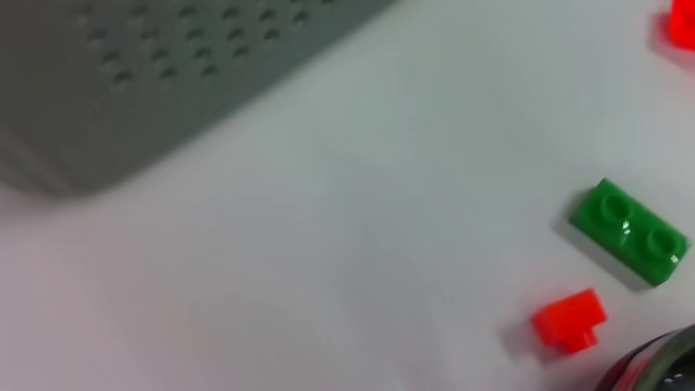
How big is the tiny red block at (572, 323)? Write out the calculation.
True size ≈ 2.1 cm
Endpoints: (538, 338), (603, 311)
Apparent size = sqrt((603 - 538)^2 + (338 - 311)^2) = 70 px
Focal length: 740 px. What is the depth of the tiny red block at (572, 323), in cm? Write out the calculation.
Distance from the camera = focal length * true size / apparent size = 740 * 2.1 / 70 = 22.2 cm
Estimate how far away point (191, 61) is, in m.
0.20
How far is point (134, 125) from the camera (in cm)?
20.5
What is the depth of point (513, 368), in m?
0.22
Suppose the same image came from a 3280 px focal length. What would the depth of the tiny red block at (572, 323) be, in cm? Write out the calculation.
Distance from the camera = focal length * true size / apparent size = 3280 * 2.1 / 70 = 98.4 cm
